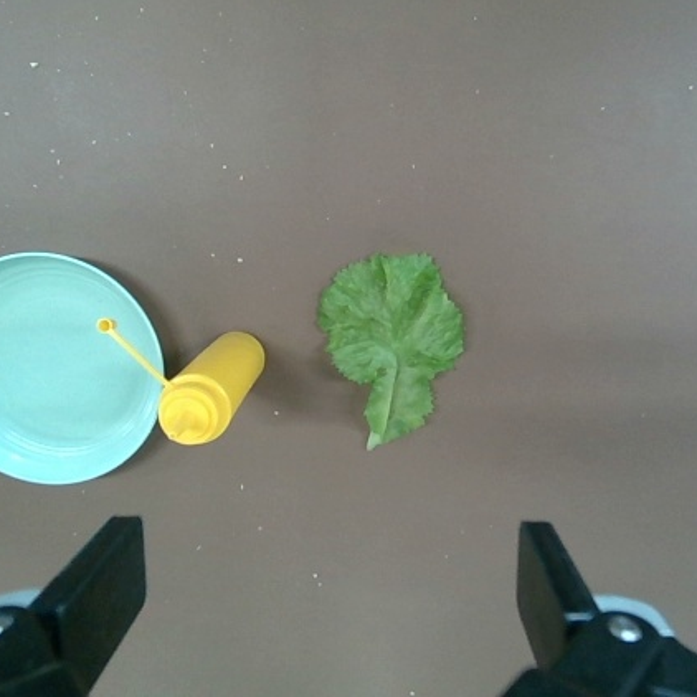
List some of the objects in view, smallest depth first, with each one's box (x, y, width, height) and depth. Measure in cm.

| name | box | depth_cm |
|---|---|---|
| yellow squeeze bottle | [159, 332, 105, 112] | 39.9 |
| green leaf | [317, 254, 147, 195] | 53.5 |

